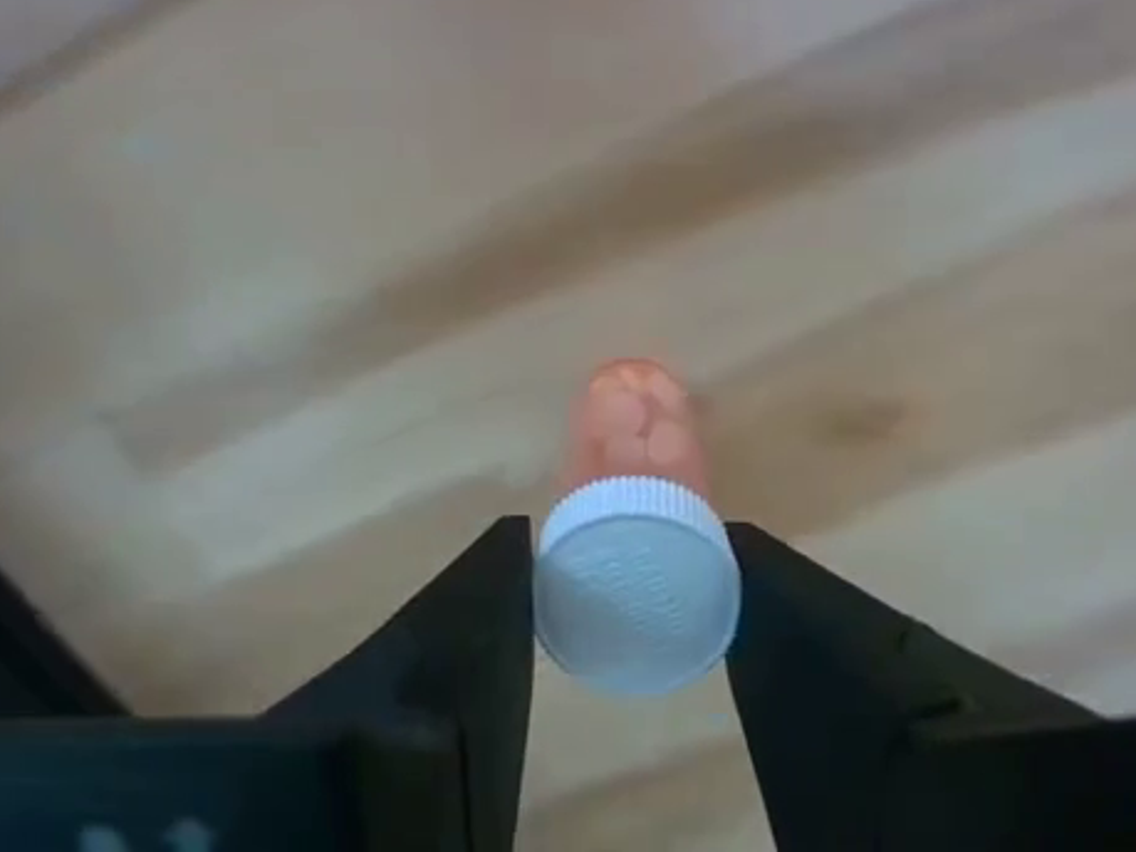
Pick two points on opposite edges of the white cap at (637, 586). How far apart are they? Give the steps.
Actual span ~ 2.6 cm
Opposite edges: (637, 476), (637, 692)
Span in the image = 692 - 476 = 216 px
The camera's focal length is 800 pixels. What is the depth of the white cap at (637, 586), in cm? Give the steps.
Depth = focal length * actual span / span in the image = 800 * 2.6 / 216 = 9.6 cm
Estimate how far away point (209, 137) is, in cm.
14.1
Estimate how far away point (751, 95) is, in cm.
13.4
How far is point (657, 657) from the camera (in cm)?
9.4
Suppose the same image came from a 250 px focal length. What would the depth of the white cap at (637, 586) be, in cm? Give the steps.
Depth = focal length * actual span / span in the image = 250 * 2.6 / 216 = 3.0 cm
